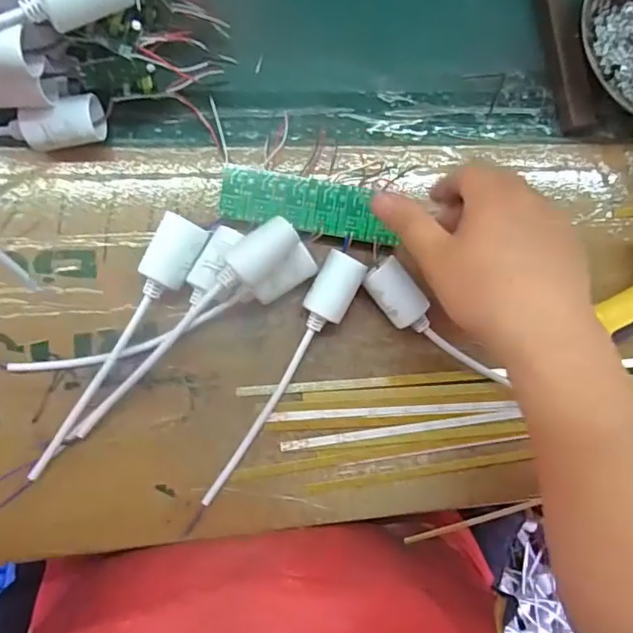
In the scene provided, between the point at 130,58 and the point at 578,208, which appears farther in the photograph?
the point at 578,208

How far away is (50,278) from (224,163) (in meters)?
0.13

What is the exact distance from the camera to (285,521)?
360mm

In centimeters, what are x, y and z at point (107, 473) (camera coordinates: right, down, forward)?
(-13.3, 10.1, 35.0)

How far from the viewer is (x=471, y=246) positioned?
28.8 cm

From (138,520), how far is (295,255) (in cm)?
19.8

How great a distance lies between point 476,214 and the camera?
29.1 cm

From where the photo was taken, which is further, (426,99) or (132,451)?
(426,99)

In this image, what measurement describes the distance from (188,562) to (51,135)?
0.27 meters

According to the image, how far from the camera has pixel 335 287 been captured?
13.97 inches

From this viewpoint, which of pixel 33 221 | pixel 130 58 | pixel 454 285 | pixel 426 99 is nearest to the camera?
pixel 454 285

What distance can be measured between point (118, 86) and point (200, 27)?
7.3 cm

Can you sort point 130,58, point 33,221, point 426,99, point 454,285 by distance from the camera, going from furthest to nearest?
point 426,99, point 33,221, point 130,58, point 454,285

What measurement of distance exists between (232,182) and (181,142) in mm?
47

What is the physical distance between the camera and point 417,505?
379 millimetres

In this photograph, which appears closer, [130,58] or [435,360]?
[130,58]

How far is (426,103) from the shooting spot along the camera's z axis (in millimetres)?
401

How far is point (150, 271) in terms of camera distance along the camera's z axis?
1.136 feet

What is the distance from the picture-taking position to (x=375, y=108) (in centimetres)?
39.6

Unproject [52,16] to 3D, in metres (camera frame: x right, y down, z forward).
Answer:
(-0.132, -0.150, 0.287)

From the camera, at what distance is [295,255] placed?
342 mm

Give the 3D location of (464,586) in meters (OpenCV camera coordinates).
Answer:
(0.100, 0.180, 0.350)
